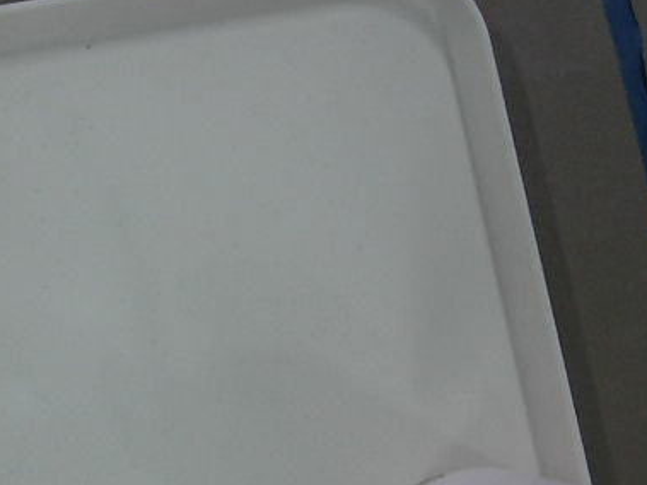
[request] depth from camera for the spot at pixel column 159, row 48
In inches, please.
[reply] Approx. 9.5 in
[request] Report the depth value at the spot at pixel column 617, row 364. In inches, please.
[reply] Approx. 9.5 in
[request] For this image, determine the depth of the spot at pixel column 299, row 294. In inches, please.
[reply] Approx. 9.3 in
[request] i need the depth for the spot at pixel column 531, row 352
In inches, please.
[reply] Approx. 9.3 in
